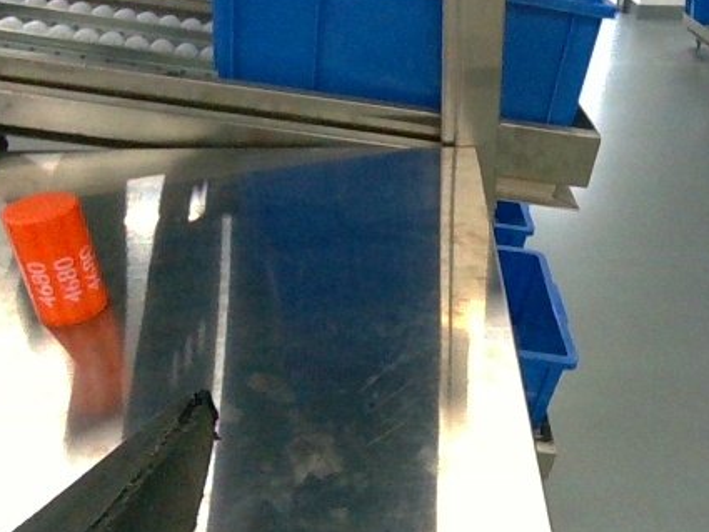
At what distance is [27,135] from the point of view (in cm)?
83.9

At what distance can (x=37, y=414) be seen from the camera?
0.412m

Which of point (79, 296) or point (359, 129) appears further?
point (359, 129)

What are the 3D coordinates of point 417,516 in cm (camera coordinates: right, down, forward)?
(3.2, 12.4, 32.9)

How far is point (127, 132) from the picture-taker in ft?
2.634

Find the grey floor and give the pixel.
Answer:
[676,279]

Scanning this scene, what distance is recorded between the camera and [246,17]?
80.7 cm

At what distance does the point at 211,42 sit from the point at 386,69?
0.375 m

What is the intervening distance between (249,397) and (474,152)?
43.4 centimetres

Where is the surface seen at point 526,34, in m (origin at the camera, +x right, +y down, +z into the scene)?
(0.202, -0.273, 0.763)

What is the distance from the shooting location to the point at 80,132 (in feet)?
2.648

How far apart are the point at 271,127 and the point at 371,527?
0.556 meters

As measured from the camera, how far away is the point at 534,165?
81.6 cm

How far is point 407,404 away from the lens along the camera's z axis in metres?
0.400

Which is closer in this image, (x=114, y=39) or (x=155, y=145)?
(x=155, y=145)

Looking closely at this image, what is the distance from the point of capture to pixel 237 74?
33.27 inches

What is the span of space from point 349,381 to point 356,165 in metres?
0.351

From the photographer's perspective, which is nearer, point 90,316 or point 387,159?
point 90,316
